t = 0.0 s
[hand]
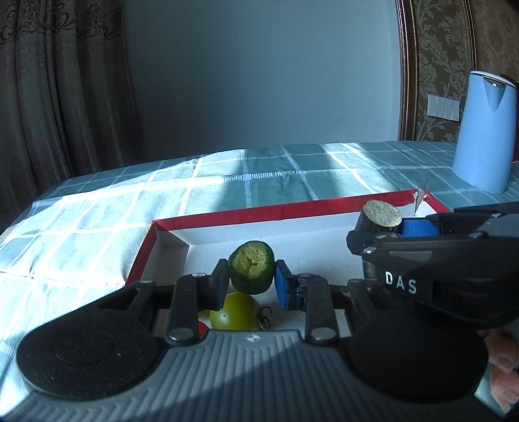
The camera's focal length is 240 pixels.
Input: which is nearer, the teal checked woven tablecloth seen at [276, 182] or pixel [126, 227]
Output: Pixel [126, 227]
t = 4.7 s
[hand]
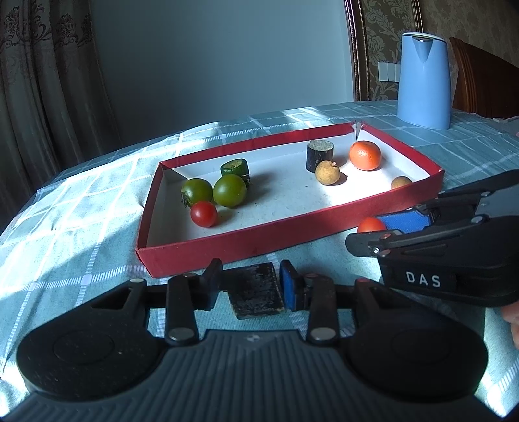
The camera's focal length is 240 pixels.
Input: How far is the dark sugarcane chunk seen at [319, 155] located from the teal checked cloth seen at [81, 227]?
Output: 324 millimeters
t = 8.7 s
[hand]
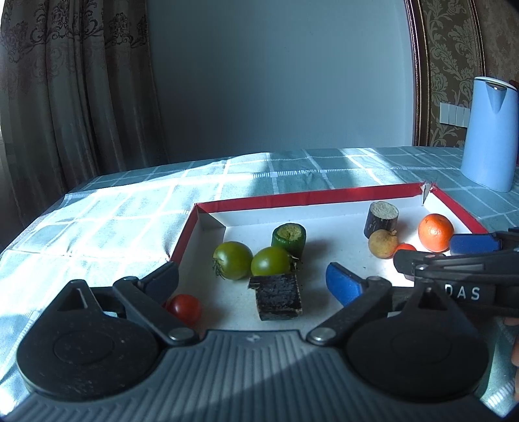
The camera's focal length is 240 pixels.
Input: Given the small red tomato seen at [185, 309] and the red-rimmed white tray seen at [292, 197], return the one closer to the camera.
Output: The small red tomato
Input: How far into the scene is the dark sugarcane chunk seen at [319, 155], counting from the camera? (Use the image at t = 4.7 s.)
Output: 278 millimeters
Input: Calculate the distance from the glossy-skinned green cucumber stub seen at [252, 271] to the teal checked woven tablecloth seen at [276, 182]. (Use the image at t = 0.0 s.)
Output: 243 millimeters
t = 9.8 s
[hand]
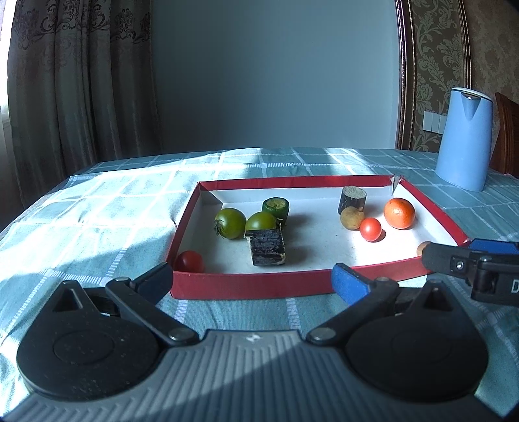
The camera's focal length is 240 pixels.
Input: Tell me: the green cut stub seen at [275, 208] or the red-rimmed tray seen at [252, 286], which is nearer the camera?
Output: The red-rimmed tray
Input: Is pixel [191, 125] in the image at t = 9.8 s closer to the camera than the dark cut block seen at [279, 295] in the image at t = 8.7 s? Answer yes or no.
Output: No
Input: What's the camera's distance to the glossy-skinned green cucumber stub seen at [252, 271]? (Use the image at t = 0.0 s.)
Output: 138 millimeters
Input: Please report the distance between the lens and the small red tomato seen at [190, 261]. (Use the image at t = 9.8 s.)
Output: 204 millimeters
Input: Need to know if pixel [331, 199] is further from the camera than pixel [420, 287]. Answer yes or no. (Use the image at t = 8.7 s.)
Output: Yes
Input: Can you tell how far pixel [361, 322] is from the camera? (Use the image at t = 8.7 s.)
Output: 66 millimeters
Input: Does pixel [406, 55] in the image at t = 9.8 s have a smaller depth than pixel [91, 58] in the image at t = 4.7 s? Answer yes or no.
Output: Yes
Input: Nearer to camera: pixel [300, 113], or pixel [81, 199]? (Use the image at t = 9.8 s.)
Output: Pixel [81, 199]
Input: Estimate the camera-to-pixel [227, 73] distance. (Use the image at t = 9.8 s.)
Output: 1039 millimeters
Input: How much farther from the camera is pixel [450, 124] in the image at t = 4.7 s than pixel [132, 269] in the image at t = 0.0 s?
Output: 280 millimeters
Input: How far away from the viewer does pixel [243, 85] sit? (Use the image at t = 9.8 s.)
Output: 1052 millimeters
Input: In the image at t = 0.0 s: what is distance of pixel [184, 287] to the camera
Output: 89 millimeters
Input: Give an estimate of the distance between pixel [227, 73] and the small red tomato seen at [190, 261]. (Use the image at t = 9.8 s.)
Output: 1078 millimeters
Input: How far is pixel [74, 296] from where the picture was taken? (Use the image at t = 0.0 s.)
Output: 183 millimeters
